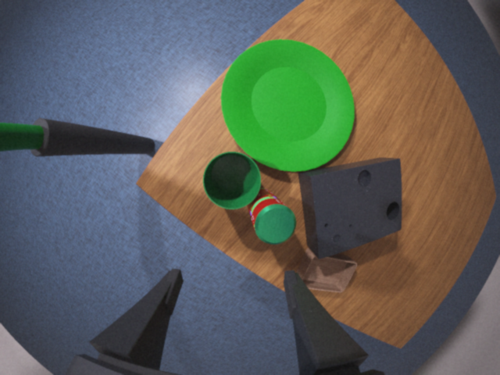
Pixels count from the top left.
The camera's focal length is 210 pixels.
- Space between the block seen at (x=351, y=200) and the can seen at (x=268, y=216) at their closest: 2 inches
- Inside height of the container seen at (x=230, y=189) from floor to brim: 3 inches
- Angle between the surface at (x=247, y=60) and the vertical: 69 degrees
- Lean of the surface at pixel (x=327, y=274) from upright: 90 degrees
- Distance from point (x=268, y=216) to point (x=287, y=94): 9 inches
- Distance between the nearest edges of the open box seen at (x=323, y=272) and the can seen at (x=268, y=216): 4 inches
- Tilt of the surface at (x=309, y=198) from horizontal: 89 degrees
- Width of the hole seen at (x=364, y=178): 1 inch
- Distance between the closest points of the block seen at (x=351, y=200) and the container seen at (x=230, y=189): 3 inches
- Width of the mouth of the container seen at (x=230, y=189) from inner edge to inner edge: 3 inches
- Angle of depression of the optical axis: 80 degrees
